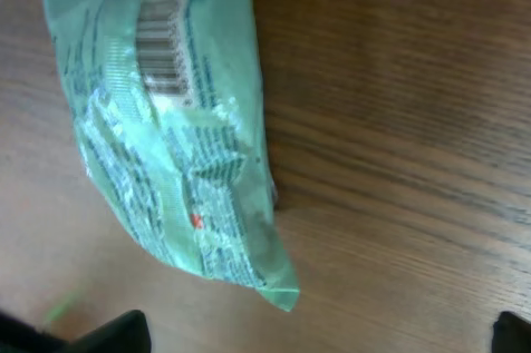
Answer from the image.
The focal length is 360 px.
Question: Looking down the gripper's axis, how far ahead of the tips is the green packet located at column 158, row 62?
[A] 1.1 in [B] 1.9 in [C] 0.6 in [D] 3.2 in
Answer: A

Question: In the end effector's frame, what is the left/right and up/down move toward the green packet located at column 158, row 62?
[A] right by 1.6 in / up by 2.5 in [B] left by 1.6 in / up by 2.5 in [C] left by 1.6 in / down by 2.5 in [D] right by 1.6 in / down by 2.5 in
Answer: B

